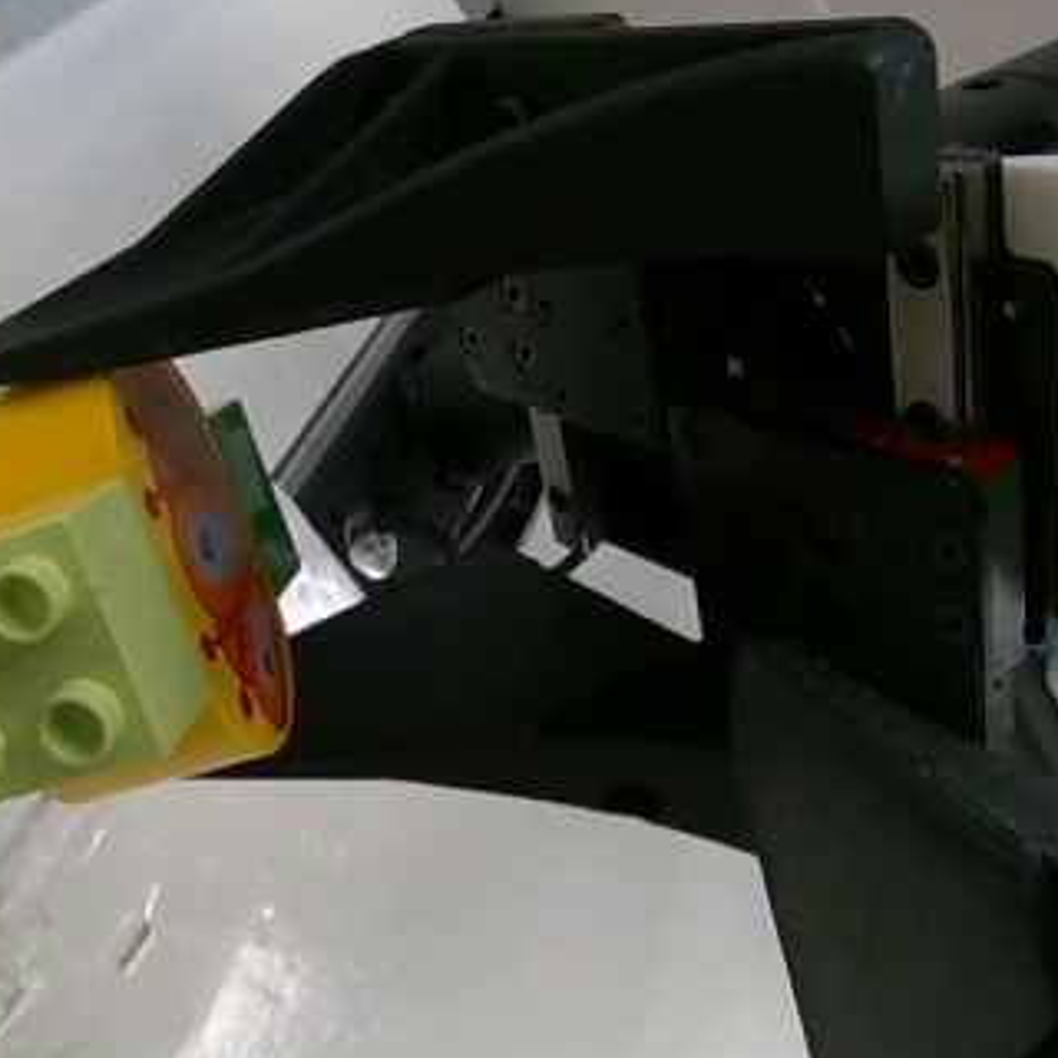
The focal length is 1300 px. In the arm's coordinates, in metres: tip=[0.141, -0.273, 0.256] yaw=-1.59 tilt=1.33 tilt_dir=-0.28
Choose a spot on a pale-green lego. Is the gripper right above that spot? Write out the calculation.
Pale-green lego: pixel (61, 613)
Going straight down, the gripper lands at: (205, 701)
Gap right in the image: about -0.026 m
Gap up in the image: about 0.005 m
Image right, in the arm's axes = (cos(yaw), sin(yaw)) = (cos(-1.59), sin(-1.59)) = (-0.019, -1.000)
Image up, in the arm's axes = (-sin(yaw), cos(yaw)) = (1.000, -0.019)
Move = gap right * image right + gap up * image up = -0.026 * (-0.019, -1.000) + 0.005 * (1.000, -0.019) = (0.005, 0.026) m
New position = tip + move = (0.141, -0.273) + (0.005, 0.026) = (0.146, -0.247) m
Distance to move = sqrt(0.005^2 + 0.026^2) = 0.026 m
Lined up (within 0.02 m)? 0.026 >= 0.02, so no
